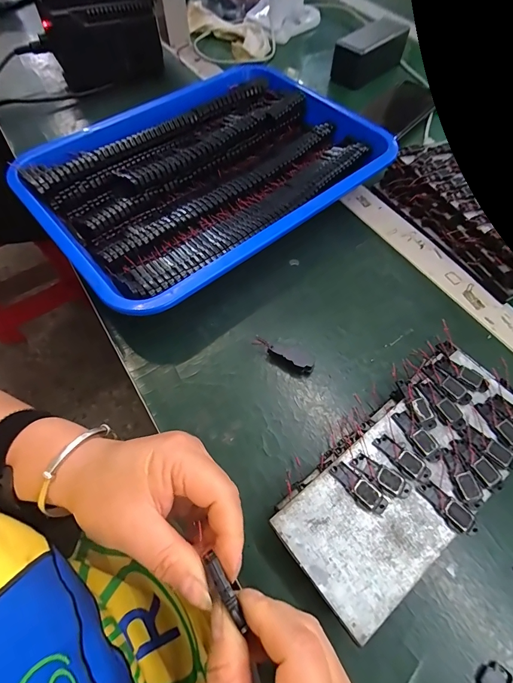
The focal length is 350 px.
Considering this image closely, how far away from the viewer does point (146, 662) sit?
226 millimetres

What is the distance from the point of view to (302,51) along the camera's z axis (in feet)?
2.214

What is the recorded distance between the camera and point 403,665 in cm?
21.0

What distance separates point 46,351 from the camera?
3.883ft

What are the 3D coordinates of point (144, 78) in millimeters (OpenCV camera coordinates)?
(-170, -402, 535)

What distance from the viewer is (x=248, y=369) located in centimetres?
29.6

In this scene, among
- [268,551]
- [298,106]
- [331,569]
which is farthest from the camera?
[298,106]

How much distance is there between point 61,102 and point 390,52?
0.505 m

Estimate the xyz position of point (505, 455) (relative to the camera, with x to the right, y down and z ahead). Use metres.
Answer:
(0.170, 0.078, 0.239)

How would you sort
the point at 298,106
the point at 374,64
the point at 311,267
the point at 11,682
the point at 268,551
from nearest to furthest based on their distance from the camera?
the point at 11,682 < the point at 268,551 < the point at 311,267 < the point at 298,106 < the point at 374,64

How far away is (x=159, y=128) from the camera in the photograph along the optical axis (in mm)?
390

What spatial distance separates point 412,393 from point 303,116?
0.373m

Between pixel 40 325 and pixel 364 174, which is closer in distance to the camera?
pixel 364 174

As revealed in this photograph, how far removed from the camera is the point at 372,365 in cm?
30.6

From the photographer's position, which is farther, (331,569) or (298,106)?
(298,106)

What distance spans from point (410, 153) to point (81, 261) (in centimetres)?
36.8

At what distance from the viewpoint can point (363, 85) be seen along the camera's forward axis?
21.61 inches

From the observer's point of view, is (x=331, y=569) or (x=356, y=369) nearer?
(x=331, y=569)

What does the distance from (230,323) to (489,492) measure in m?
0.232

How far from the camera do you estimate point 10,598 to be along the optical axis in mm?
171

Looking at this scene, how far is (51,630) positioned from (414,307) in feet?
1.159

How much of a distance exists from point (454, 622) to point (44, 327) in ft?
4.494

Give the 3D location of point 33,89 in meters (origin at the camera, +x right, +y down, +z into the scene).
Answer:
(-0.352, -0.397, 0.552)
